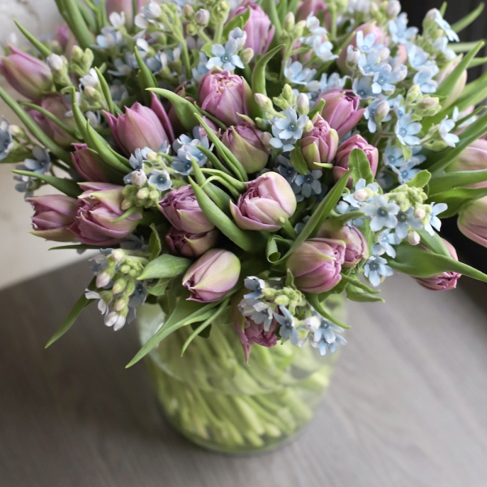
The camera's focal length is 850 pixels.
Question: Test: the purple tulip at (102, 215) width greater than 3.4 centimetres?
Answer: Yep.

Question: Test: the clear glass vase at (234, 384) width greater than 8 centimetres?
Answer: Yep.

Question: Test: the blue flower at (225, 56) width greater than 1 centimetre?
Answer: Yep.

Question: Test: the tulip bud at (265, 204) width greater than 2.3 centimetres?
Answer: Yep.

Question: For this image, determine the depth of the green leaf at (54, 182). Give it in centimeters. Tell me briefly.
Answer: Roughly 67.6 centimetres.

